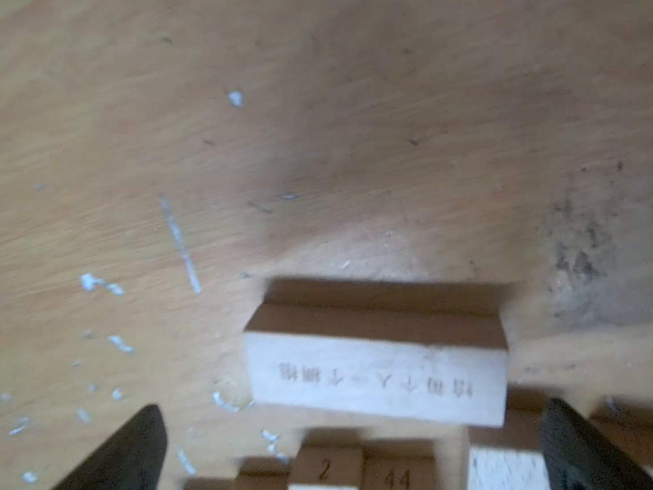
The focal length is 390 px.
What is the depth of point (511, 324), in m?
0.11
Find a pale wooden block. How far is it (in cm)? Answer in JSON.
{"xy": [355, 360], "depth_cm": 10.7}
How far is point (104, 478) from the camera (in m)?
0.07
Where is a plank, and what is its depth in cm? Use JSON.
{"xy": [401, 482], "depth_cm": 12.4}
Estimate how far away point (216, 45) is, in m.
0.10
